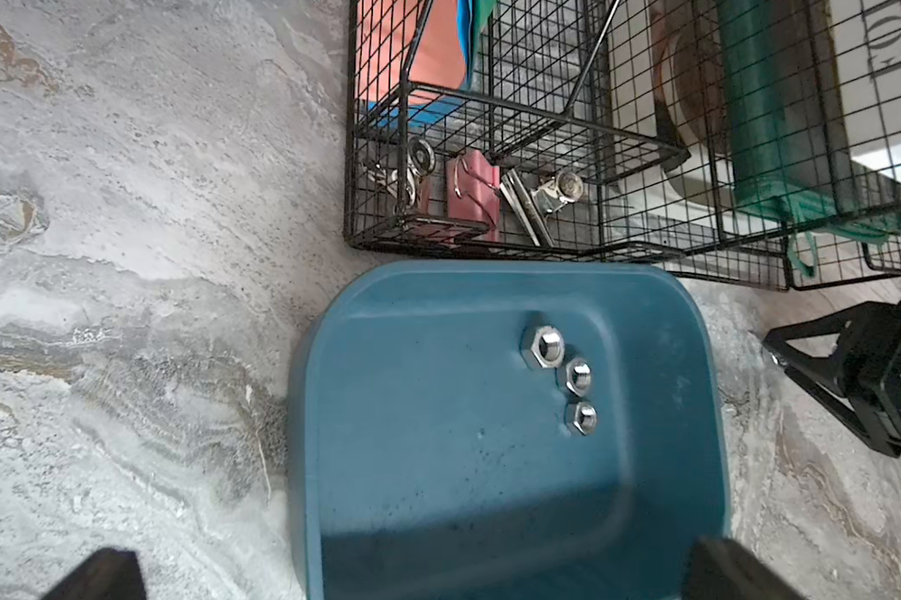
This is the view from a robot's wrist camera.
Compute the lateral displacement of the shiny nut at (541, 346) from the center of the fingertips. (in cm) right 7.6cm
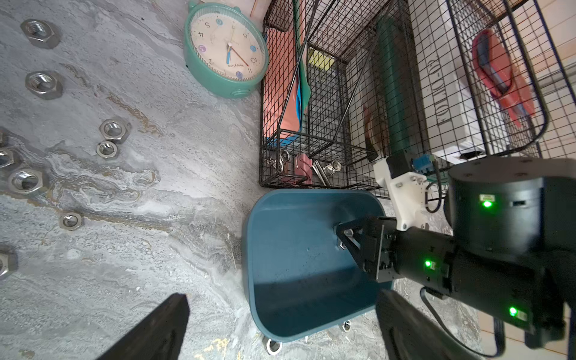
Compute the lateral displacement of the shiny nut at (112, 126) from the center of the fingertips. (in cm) left 19.8cm
